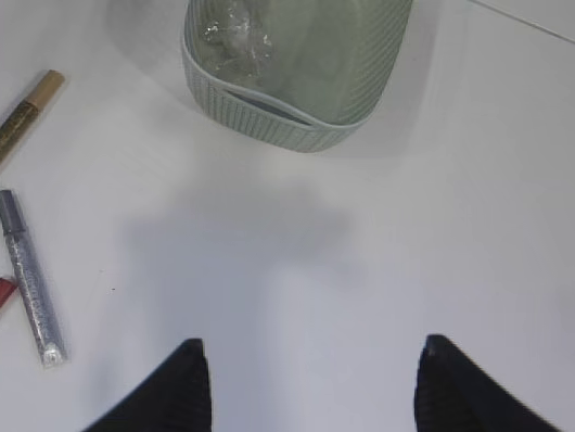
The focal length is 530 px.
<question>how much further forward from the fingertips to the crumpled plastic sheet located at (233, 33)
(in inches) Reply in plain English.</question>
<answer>Measured along the approach axis, the fingertips are short of the crumpled plastic sheet located at (233, 33) by 14.1 in.</answer>
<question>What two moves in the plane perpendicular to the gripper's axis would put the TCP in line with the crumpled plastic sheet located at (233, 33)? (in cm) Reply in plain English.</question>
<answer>To line the gripper up with the crumpled plastic sheet located at (233, 33) in its own frame, it should move 5.5 cm left and 4.7 cm up.</answer>
